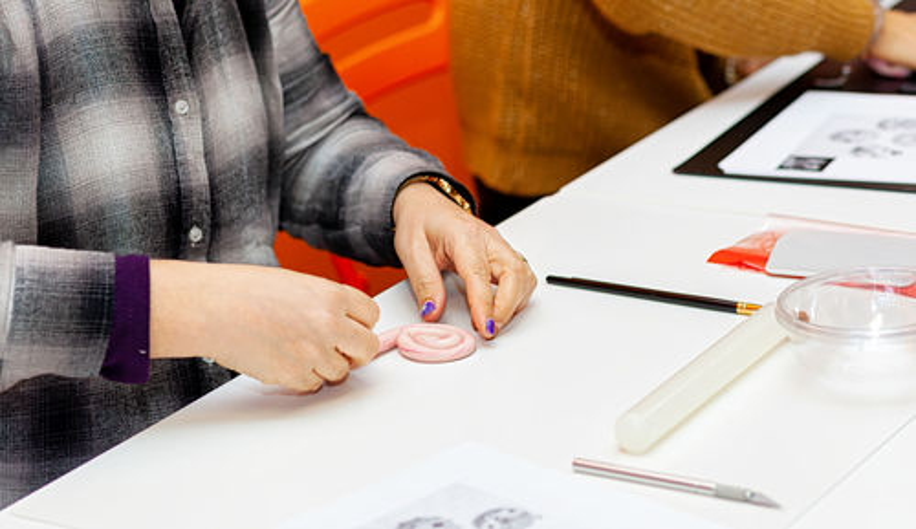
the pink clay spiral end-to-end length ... 0.07m
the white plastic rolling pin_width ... 0.03m
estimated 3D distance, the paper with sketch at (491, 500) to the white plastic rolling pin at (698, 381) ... 0.19m
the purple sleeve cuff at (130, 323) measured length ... 0.09m
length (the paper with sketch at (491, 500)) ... 0.29m
